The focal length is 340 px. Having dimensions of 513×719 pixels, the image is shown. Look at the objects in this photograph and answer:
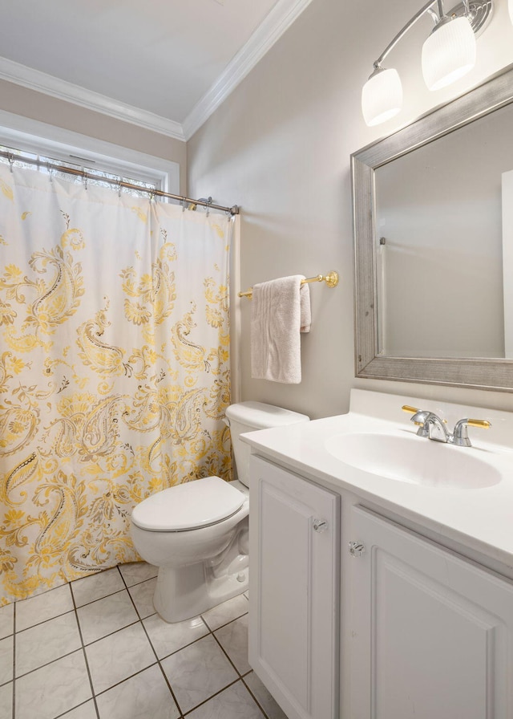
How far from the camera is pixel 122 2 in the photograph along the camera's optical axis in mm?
1496

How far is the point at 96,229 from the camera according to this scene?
60.7 inches

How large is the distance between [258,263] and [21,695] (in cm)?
184

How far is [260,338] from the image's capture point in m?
1.52

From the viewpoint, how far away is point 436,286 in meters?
1.01

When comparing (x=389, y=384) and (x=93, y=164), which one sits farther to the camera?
(x=93, y=164)

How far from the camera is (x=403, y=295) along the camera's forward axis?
1.09m

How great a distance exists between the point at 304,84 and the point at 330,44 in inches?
6.4

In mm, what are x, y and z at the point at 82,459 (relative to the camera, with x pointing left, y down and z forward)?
(790, 452, 1540)

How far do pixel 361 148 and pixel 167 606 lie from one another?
1.84 m

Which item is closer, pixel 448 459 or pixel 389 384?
pixel 448 459

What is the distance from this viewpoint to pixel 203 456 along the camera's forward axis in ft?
6.14

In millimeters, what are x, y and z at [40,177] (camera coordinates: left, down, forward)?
(899, -756, 1414)

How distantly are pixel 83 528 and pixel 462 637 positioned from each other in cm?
157

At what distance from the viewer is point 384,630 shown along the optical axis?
24.1 inches

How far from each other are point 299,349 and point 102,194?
114cm

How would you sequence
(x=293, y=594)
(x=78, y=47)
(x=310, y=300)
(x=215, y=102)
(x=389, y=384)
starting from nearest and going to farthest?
(x=293, y=594) < (x=389, y=384) < (x=310, y=300) < (x=78, y=47) < (x=215, y=102)

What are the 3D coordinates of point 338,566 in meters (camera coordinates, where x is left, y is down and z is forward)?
(-0.17, 0.44, 0.71)

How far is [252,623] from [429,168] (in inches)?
56.3

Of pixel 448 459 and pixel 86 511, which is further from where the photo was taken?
pixel 86 511

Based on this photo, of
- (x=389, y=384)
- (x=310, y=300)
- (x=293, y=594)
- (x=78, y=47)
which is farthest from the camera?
(x=78, y=47)

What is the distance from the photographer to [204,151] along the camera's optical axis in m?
2.19

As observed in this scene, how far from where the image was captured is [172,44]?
1713 mm
